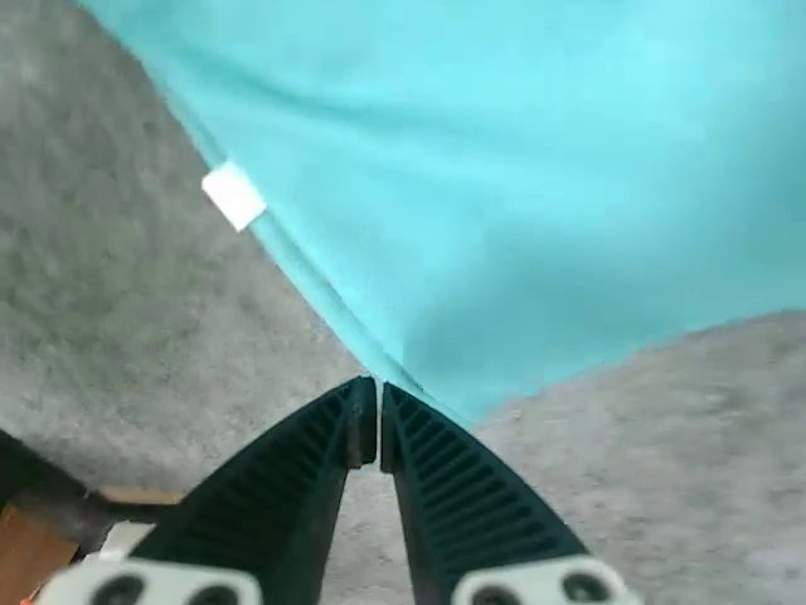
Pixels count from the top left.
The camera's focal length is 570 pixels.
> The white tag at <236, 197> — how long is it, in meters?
About 0.017 m
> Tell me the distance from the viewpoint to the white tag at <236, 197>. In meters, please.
About 0.160 m
